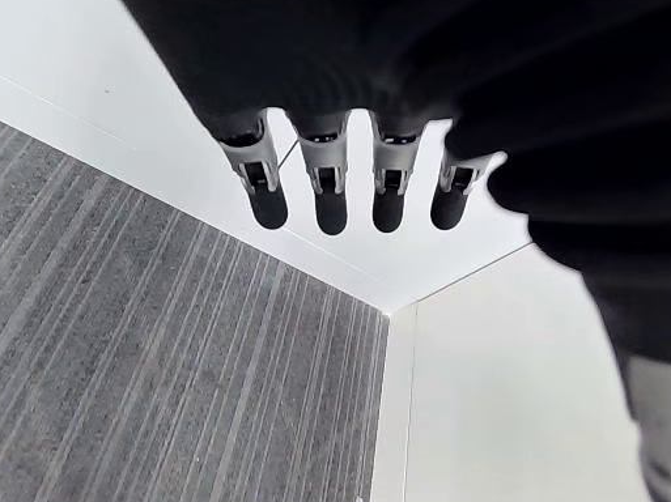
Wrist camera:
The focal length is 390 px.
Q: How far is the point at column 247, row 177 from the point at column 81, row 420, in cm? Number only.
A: 53.4
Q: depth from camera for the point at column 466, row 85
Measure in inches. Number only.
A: 2.7
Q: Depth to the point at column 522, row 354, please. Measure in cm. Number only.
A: 50.5
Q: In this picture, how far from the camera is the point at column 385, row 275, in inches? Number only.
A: 29.5
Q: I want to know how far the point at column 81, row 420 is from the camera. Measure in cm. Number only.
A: 51.4
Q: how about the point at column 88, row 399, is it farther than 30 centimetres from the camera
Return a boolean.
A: True
